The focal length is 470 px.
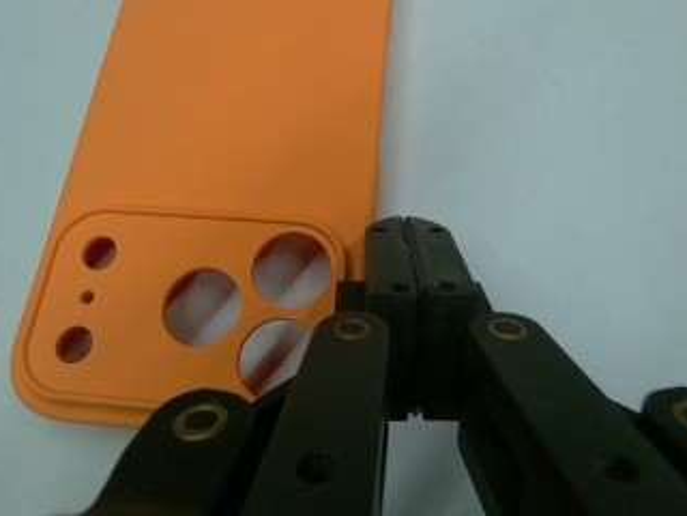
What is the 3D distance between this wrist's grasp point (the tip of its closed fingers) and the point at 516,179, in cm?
3.8

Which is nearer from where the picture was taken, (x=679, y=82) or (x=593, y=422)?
(x=593, y=422)

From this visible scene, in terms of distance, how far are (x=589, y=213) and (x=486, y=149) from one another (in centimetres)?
3.1

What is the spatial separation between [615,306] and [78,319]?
12.2 cm

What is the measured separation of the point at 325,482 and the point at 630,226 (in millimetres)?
106

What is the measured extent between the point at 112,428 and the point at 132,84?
0.277 feet

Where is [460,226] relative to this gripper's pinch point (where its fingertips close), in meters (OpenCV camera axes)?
(0.013, -0.010, 0.007)

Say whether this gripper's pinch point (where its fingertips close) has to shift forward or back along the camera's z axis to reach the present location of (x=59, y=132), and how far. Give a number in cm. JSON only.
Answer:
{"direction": "forward", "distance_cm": 2.5}

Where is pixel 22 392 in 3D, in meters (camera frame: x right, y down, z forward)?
(-0.067, 0.028, 0.101)

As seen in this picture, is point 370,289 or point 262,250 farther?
point 262,250

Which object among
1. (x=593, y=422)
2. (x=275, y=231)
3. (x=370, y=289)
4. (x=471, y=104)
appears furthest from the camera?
(x=471, y=104)

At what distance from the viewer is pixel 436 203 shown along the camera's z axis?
12.0 cm

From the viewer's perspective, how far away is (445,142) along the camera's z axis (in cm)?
12.5

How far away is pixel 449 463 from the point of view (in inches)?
3.98

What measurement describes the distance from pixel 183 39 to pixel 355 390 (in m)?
0.110

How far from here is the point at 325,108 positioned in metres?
0.117

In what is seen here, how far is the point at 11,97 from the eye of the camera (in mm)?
140

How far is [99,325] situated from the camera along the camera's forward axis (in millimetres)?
102

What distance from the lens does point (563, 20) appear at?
0.134 metres

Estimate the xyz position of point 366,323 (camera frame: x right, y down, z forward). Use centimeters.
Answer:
(0.4, 1.0, 7.0)

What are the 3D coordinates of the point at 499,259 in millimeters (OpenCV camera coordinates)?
(39, 0, 114)

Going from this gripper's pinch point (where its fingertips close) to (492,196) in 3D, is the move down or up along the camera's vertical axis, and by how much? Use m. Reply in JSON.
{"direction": "up", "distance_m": 0.018}

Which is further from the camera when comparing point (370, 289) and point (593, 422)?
point (370, 289)

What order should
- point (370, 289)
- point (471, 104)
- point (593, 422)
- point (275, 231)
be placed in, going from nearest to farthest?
point (593, 422) → point (370, 289) → point (275, 231) → point (471, 104)

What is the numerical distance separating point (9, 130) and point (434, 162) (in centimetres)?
12.0

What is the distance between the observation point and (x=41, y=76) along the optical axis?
14.2cm

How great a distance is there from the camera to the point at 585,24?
13.3 centimetres
